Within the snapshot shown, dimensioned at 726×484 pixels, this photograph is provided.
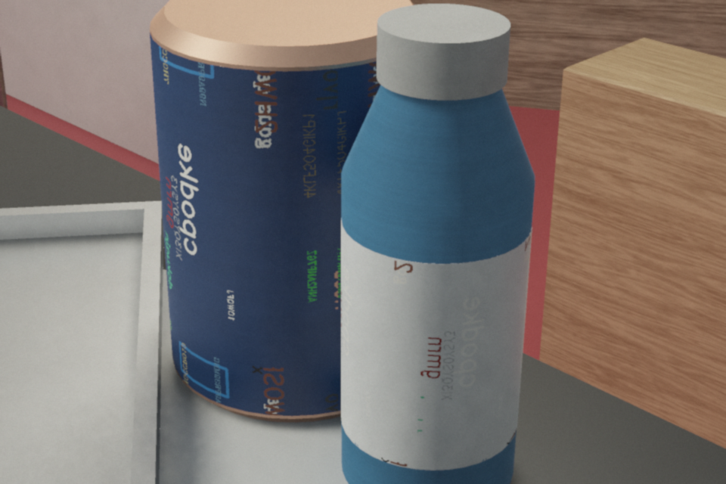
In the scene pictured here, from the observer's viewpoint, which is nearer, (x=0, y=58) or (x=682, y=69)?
(x=0, y=58)

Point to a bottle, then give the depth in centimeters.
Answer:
(435, 256), 28.7 centimeters

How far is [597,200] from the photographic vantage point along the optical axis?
1.75 metres

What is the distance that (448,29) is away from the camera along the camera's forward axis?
28.1cm

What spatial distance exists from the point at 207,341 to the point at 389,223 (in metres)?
0.09

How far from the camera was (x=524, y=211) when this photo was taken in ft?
0.96

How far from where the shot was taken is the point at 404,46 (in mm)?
276

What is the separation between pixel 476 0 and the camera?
9.569 ft

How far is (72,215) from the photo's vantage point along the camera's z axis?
0.45 metres

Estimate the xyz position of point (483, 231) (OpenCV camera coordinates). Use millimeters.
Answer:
(27, -2, 286)

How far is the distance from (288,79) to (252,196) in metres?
0.03

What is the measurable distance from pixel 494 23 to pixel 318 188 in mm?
65

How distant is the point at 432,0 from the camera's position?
2941 millimetres

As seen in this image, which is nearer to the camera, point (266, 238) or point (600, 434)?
point (266, 238)

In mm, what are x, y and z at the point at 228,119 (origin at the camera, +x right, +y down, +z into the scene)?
(-33, -30, 315)

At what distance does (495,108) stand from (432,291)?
4.4 centimetres

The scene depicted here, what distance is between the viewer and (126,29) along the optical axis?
260.0 centimetres

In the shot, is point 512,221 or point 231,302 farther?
point 231,302
